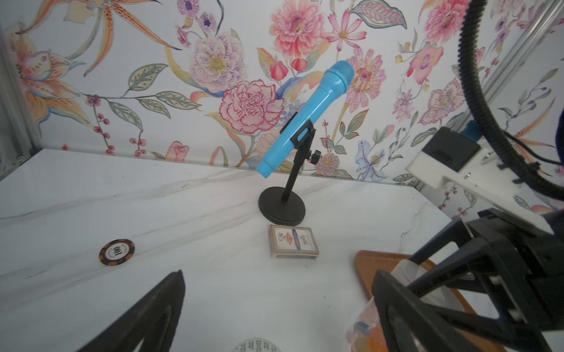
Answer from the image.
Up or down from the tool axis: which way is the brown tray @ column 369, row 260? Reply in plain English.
To aim directly at the brown tray @ column 369, row 260, the end effector must shift, in its own frame, down.

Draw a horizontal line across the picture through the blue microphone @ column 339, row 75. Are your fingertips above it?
No.

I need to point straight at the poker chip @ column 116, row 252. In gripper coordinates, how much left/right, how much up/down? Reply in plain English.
Aligning the claw with the poker chip @ column 116, row 252 in the gripper's frame takes 23.4 centimeters left and 13.7 centimeters down.

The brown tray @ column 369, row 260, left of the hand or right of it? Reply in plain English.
Relative to the end effector, the brown tray falls on the right.

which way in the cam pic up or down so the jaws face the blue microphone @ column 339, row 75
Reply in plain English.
For pointing at the blue microphone, the required shift in the wrist image is up.

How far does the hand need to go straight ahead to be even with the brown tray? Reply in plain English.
Depth-wise, along the approach, the brown tray lies in front of the fingers by 22.3 centimeters.

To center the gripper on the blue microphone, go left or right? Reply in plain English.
In the photo, the blue microphone is found to the right of the gripper.

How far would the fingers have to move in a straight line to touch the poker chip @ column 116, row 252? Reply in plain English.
The distance separating the poker chip @ column 116, row 252 from the fingertips is 30.6 centimeters.

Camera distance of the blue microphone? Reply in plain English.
Relative to the camera, the blue microphone sits at a depth of 32.9 centimeters.

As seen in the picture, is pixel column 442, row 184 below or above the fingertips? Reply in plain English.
Pixel column 442, row 184 appears above the fingertips in the picture.

